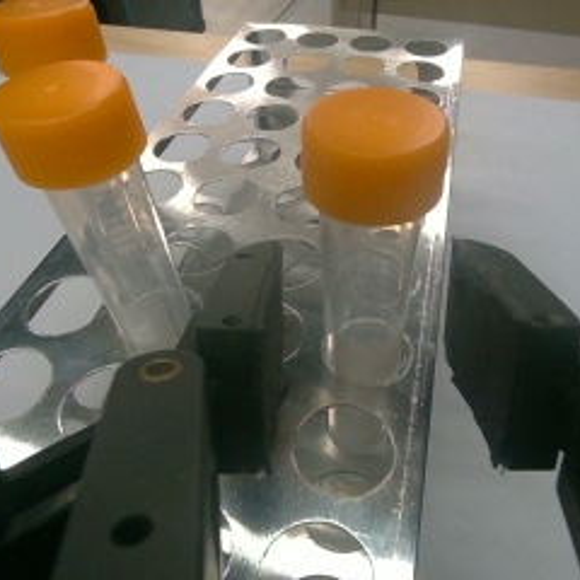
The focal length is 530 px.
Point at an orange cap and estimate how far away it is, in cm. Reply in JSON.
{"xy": [64, 114], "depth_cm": 7.4}
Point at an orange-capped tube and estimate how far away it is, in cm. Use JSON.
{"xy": [39, 30], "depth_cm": 9.8}
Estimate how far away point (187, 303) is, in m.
0.105
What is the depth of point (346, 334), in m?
0.094
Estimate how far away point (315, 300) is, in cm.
11.6
